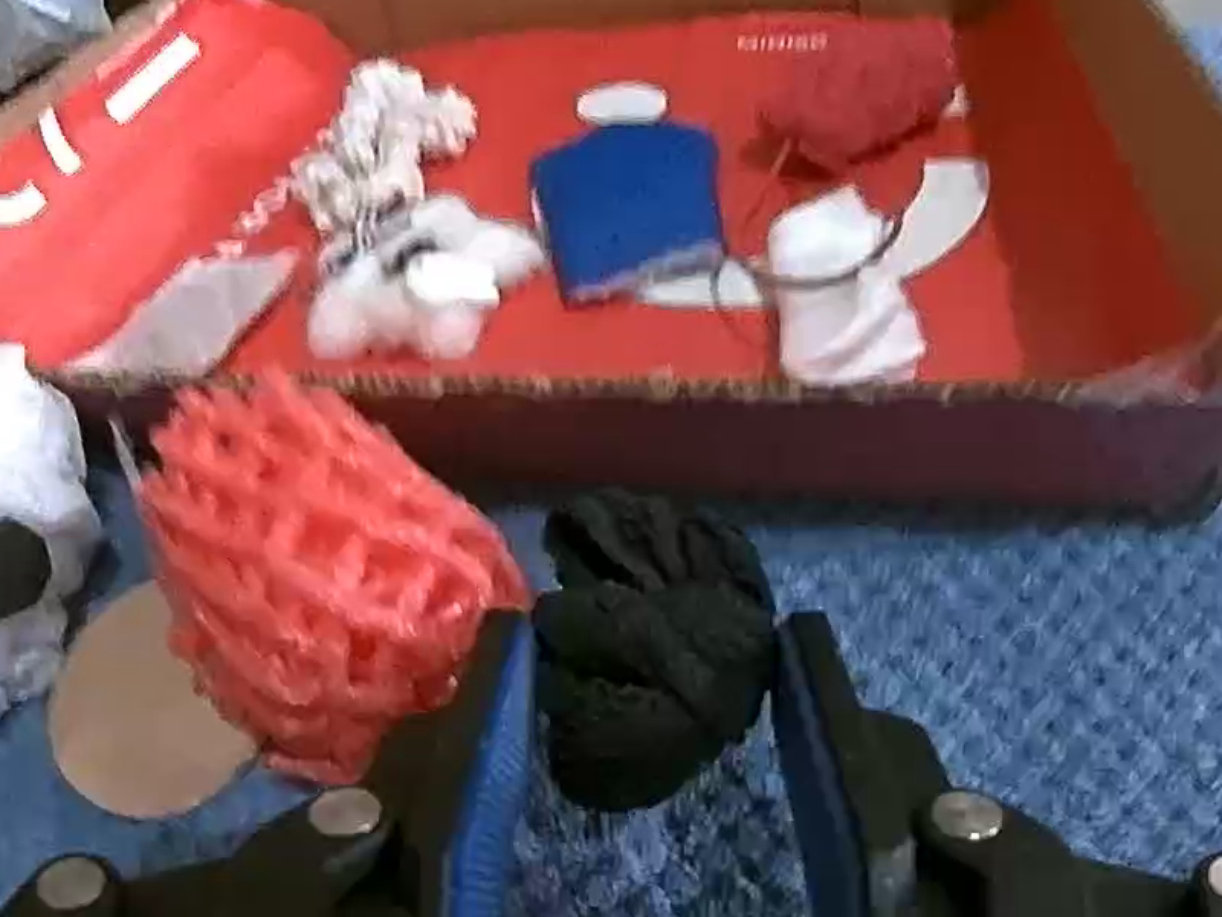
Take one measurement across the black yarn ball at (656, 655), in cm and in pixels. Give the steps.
Physical size ≈ 4.0 cm
Endpoints: (656, 500), (656, 804)
Size in pixels = 804 − 500 = 304 px
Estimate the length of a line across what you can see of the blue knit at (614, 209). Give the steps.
Physical size ≈ 5.0 cm
Endpoints: (541, 229), (720, 182)
Size in pixels = √((720 − 541)² + (229 − 182)²) = 185 px
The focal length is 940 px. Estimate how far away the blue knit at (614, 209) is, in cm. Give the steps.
Distance from the camera = focal length × physical size ÷ size in pixels = 940 × 5.0 ÷ 185 = 25.4 cm
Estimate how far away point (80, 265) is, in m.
0.276
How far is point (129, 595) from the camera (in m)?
0.175
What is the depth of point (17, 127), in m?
0.270
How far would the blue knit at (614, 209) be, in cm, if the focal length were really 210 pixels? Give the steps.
Distance from the camera = focal length × physical size ÷ size in pixels = 210 × 5.0 ÷ 185 = 5.7 cm
